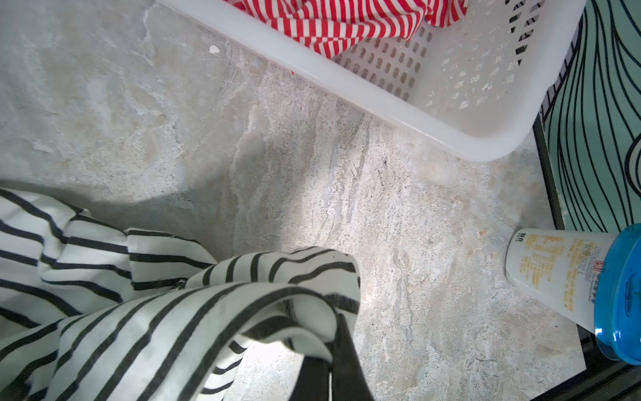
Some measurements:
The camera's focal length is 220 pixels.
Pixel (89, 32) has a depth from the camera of 19.1 cm.
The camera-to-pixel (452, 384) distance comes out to 25.6 cm.
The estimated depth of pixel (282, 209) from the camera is 22.0 cm.
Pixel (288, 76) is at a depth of 21.7 cm.
